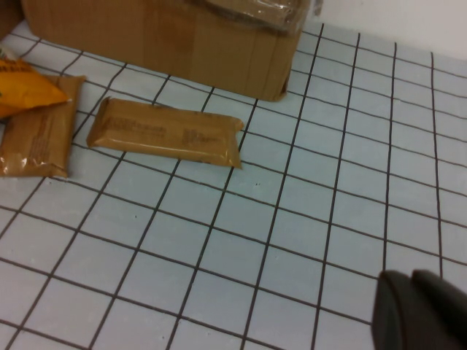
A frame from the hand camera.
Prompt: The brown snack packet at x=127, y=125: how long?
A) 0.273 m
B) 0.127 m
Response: B

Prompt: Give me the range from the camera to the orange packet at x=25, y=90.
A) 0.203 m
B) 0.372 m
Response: B

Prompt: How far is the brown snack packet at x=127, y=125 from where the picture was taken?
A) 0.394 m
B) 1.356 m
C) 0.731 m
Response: A

